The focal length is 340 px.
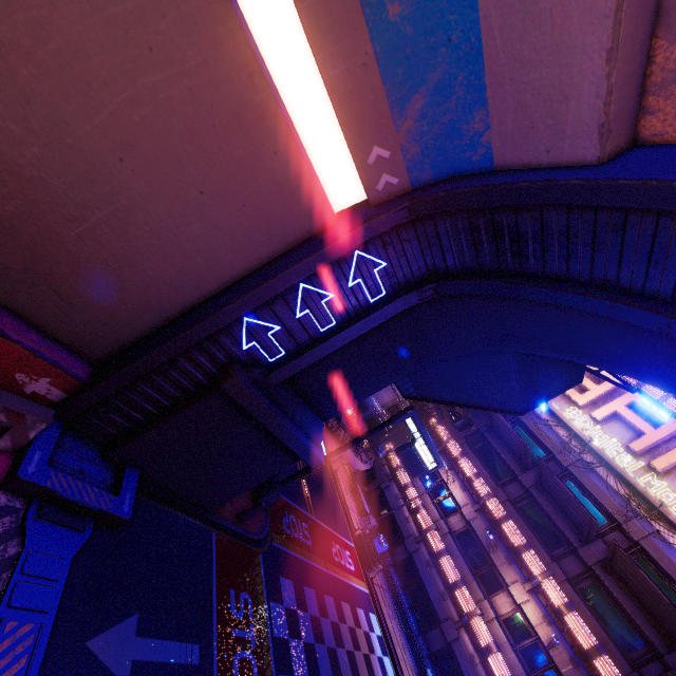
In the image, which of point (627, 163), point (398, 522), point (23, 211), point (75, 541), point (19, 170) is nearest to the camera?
point (627, 163)

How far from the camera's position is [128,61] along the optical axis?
16.1 feet

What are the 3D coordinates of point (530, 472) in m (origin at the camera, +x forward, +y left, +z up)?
(24.00, -13.69, -9.56)

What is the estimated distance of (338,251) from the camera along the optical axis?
6.96m

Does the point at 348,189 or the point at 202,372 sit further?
the point at 202,372

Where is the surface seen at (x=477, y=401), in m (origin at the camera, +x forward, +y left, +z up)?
(13.58, -5.62, -2.57)

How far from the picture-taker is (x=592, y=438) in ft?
73.7

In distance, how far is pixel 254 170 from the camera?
248 inches

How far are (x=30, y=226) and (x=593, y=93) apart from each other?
28.5 ft

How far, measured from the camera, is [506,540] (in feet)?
72.8

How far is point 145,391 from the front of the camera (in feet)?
25.3

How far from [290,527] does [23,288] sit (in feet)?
44.5

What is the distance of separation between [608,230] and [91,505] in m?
10.7

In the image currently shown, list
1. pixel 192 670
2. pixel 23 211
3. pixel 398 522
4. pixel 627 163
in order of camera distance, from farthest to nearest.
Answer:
pixel 398 522, pixel 192 670, pixel 23 211, pixel 627 163

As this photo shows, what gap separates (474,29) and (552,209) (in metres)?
2.86

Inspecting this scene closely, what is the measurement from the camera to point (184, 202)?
6.25 meters

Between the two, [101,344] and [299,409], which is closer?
[101,344]

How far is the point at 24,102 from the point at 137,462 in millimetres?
7366

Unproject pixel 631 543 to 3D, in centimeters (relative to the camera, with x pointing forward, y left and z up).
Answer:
(1989, -1725, -1209)

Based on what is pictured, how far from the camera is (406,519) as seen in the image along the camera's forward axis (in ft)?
83.5

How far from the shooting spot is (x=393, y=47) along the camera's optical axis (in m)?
5.17

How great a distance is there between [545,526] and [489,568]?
15.2ft

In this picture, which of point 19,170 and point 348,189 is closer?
point 19,170
